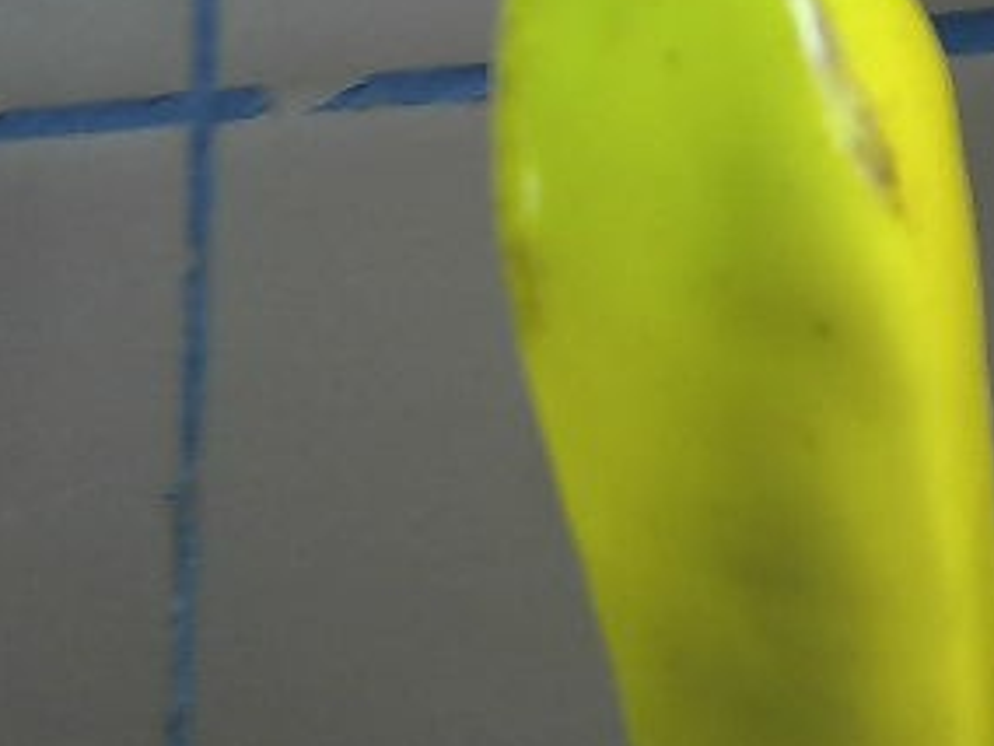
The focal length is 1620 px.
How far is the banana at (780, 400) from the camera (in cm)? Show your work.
True size: about 3.4 cm
Edges: (540, 424), (986, 381)
Apparent size = sqrt((986 - 540)^2 + (424 - 381)^2) = 448 px
Depth = focal length * true size / apparent size = 1620 * 3.4 / 448 = 12.3 cm
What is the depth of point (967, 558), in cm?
12.2
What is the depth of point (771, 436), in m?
0.115
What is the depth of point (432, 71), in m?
0.432
